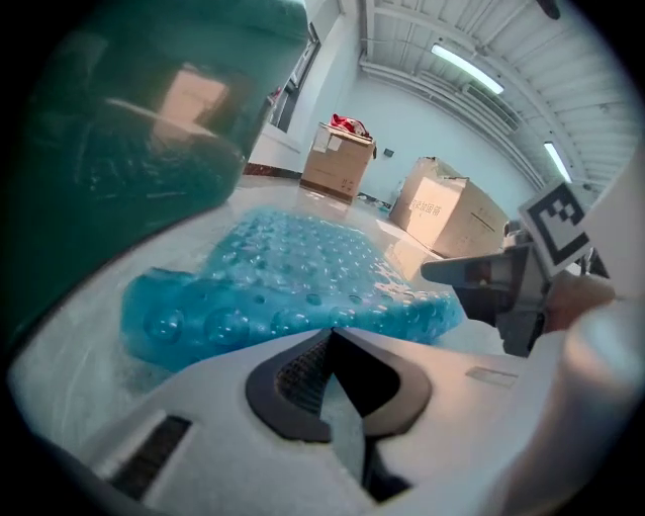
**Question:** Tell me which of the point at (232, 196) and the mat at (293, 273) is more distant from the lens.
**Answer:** the point at (232, 196)

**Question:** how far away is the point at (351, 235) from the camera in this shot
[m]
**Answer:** 0.485 meters

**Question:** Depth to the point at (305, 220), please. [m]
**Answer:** 0.467 meters

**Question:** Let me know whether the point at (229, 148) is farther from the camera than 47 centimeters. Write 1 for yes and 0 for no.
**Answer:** 0

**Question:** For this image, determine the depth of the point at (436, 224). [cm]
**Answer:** 74.5 centimeters

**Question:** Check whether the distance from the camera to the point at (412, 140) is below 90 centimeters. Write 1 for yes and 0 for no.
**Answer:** 0

